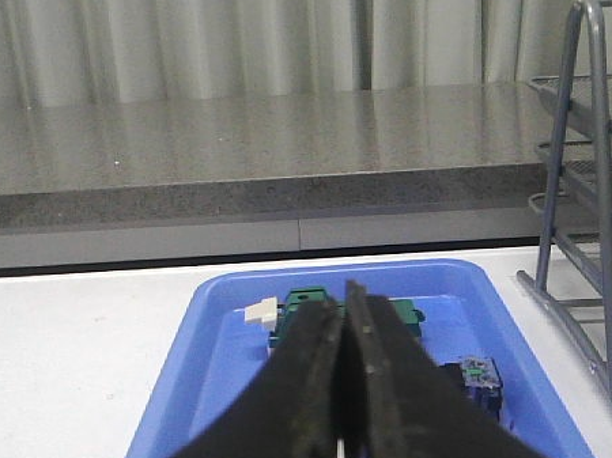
Question: Do you think the spot at (357, 216) or the button located at (478, 382) is closer to the camera?
a. the button located at (478, 382)
b. the spot at (357, 216)
Answer: a

Question: How far into the scene is the spot at (570, 189), counting from the camera?
a. 26 centimetres
b. 52 centimetres
c. 104 centimetres
Answer: b

Question: For my depth test, please say which of the spot at (91, 197) and the blue tray located at (518, 341) is the farther object.
a. the spot at (91, 197)
b. the blue tray located at (518, 341)
Answer: a

